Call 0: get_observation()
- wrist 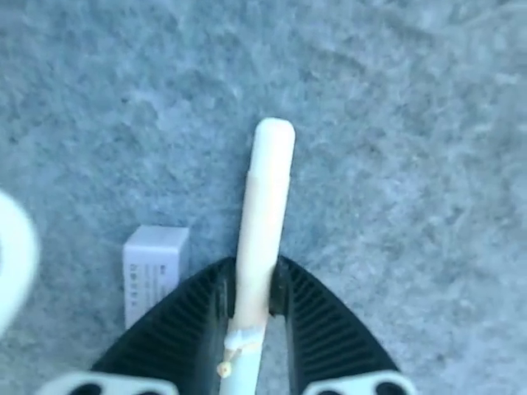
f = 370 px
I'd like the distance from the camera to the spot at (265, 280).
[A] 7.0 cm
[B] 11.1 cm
B

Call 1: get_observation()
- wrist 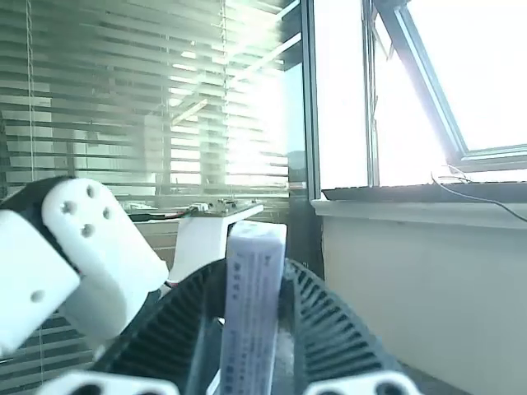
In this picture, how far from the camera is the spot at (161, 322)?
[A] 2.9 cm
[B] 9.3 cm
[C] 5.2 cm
B

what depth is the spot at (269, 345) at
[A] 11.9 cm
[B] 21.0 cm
A

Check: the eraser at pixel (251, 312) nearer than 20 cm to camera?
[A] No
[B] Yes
B

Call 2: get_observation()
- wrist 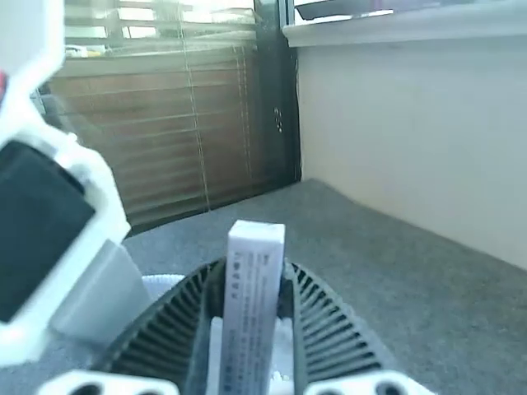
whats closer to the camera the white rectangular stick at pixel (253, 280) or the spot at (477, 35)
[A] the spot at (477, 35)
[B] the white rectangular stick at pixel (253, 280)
B

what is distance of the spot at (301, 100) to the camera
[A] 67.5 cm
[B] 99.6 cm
A

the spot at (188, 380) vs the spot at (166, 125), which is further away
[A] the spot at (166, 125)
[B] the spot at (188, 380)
A

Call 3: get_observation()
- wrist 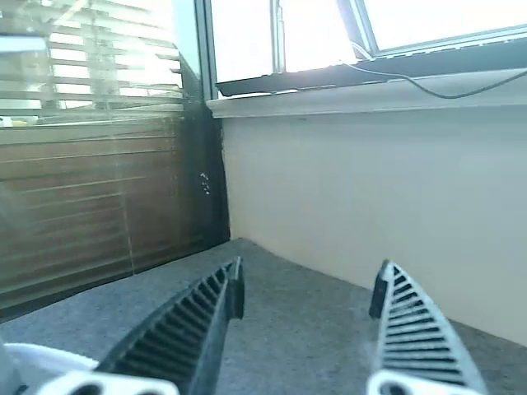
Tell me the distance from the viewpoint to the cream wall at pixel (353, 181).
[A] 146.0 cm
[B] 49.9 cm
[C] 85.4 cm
B

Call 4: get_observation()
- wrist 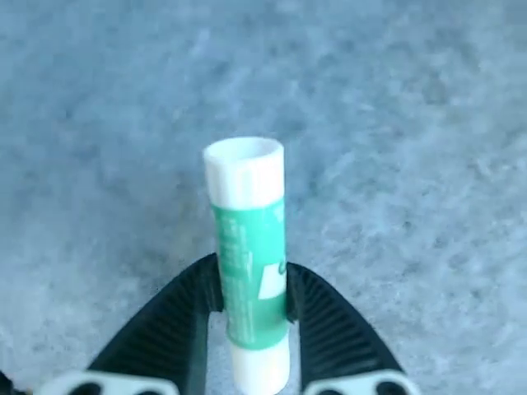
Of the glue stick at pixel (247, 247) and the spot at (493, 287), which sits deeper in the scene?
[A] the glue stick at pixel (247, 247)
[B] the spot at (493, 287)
B

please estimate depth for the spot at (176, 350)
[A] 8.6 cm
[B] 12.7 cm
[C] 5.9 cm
A

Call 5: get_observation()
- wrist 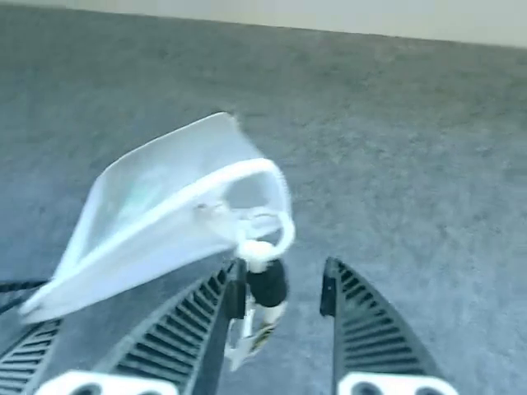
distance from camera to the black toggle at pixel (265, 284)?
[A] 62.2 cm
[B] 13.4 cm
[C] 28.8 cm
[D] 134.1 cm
B

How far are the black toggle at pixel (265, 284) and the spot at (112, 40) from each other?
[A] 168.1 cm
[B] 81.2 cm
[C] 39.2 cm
C

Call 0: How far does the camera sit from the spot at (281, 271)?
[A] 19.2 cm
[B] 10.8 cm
B

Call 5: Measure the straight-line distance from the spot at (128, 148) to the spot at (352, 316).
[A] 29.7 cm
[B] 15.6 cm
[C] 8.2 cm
A

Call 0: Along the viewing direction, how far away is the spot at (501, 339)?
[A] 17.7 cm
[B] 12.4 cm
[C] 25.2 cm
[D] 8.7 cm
B

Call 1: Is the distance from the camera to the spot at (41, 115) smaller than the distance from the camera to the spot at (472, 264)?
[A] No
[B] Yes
A

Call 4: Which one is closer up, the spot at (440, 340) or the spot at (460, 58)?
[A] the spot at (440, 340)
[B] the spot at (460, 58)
B

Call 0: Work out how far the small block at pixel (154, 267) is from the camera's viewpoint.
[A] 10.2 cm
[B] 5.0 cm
A

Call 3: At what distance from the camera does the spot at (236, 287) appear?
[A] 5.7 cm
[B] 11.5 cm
B

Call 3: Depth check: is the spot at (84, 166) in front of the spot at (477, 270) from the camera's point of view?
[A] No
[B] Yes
A

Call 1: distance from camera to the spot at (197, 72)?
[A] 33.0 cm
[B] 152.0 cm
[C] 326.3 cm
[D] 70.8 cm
D

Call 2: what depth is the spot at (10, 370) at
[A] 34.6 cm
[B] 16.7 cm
A

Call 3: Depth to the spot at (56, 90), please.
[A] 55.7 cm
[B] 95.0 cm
A

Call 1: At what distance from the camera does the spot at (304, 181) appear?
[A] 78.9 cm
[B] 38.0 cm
A

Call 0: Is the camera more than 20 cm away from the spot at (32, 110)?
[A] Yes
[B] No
B

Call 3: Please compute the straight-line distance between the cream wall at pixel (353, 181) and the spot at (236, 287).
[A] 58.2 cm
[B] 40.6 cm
B

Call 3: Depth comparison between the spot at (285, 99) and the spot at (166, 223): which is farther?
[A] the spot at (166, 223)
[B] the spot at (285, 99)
A

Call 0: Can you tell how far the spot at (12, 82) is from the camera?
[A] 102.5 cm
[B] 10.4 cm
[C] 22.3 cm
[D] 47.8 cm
B

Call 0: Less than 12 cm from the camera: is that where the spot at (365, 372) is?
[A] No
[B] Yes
B

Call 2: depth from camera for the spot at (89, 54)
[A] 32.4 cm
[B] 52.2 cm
B

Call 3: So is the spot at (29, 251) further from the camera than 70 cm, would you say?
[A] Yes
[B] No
B

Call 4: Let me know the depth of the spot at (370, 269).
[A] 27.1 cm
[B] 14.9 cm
B

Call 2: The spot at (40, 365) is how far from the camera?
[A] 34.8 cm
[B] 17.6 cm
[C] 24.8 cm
A

